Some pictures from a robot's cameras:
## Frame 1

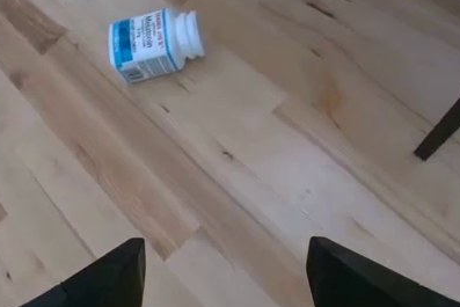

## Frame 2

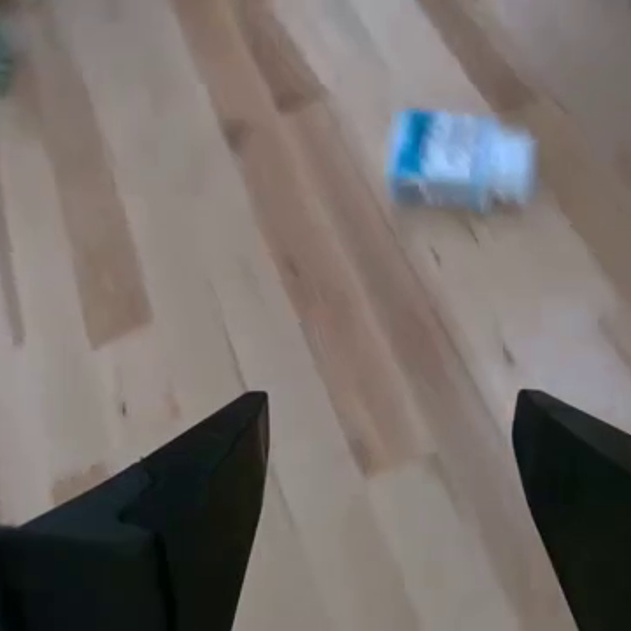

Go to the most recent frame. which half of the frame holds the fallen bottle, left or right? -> right
